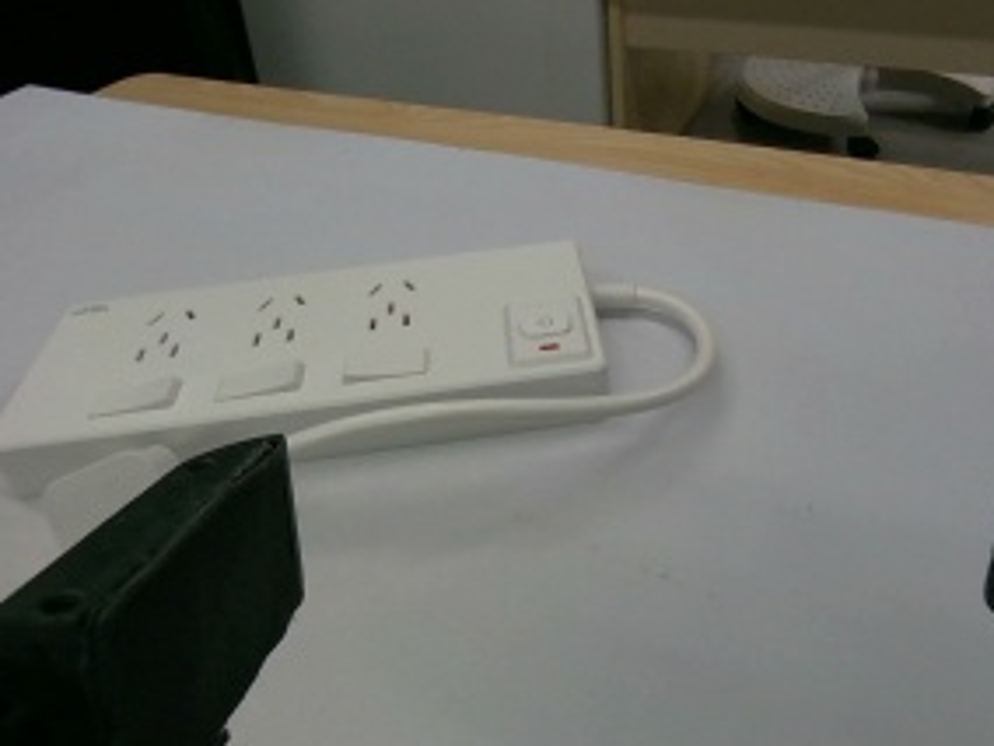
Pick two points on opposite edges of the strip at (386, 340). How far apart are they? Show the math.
True span ≈ 21.3 cm
Edge pixels: (4, 409), (594, 304)
Span in the image = √((594 - 4)² + (409 - 304)²) = 599 px
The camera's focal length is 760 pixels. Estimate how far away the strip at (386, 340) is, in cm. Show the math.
Distance = focal length × true span / span in the image = 760 × 21.3 / 599 = 27.0 cm
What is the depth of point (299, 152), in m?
0.467
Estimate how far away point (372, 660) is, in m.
0.210
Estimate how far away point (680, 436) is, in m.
0.265
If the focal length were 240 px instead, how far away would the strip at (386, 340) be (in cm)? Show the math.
Distance = focal length × true span / span in the image = 240 × 21.3 / 599 = 8.5 cm
